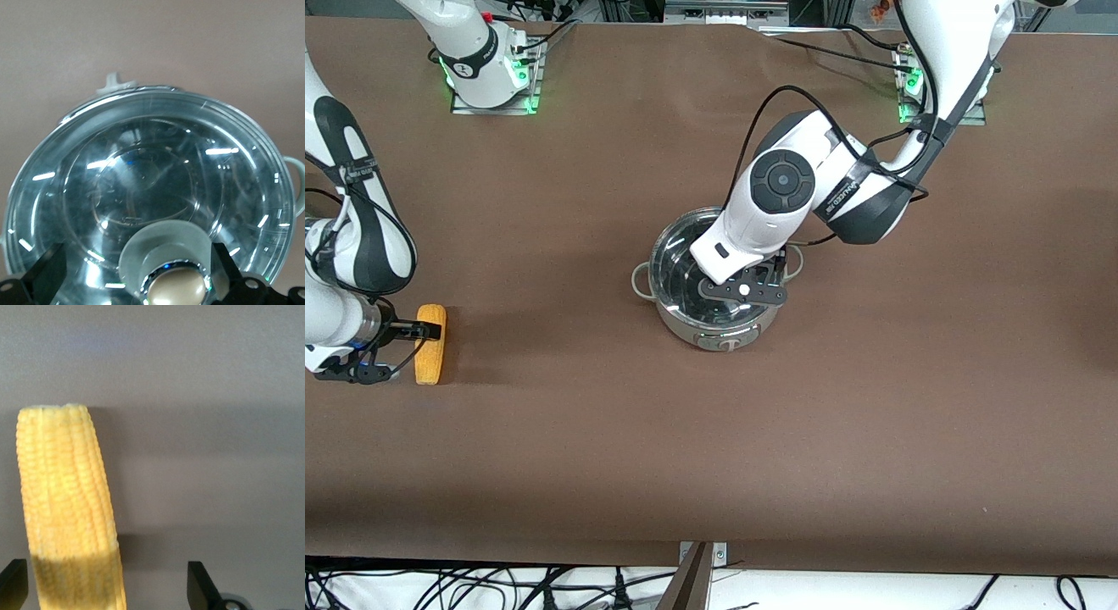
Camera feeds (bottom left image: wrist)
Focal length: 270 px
Q: Robot, how far up or down in your own frame do you need to shift to line up with the corn at pixel (x=69, y=523)?
A: down: 3.6 centimeters B: up: 3.6 centimeters
A: B: up: 3.6 centimeters
Q: Left of the end effector or right of it, where's the corn at pixel (x=69, y=523)?
A: left B: right
A: A: left
Q: Give me the depth of the corn at pixel (x=69, y=523).
A: 13.2 centimeters B: 6.7 centimeters
A: A: 13.2 centimeters
